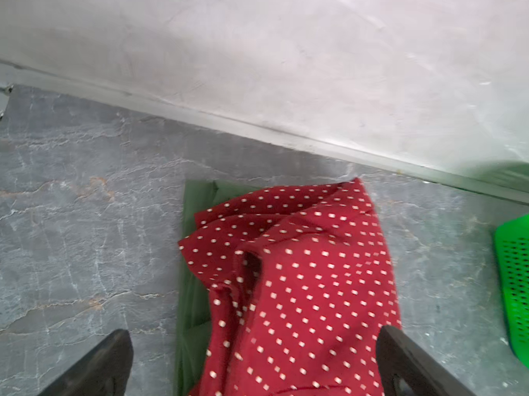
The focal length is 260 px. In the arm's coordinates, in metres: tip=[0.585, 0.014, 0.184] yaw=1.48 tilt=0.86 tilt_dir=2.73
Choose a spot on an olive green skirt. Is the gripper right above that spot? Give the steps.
Olive green skirt: pixel (194, 319)
Where the gripper would land: (213, 324)
Offset right in the image ≈ -0.002 m
Offset up in the image ≈ -0.002 m
Image right, in the arm's axes = (cos(yaw), sin(yaw)) = (cos(1.48), sin(1.48)) = (0.091, 0.996)
Image up, in the arm's axes = (-sin(yaw), cos(yaw)) = (-0.996, 0.091)
Move = offset right × image right + offset up × image up = -0.002 × (0.091, 0.996) + (-0.002) × (-0.996, 0.091) = (0.002, -0.002) m
New position = tip + move = (0.585, 0.014) + (0.002, -0.002) = (0.587, 0.012) m
Distance to move = √(0.002² + (-0.002)²) = 0.003 m
Lined up (within 0.02 m)? 0.003 < 0.02, so yes
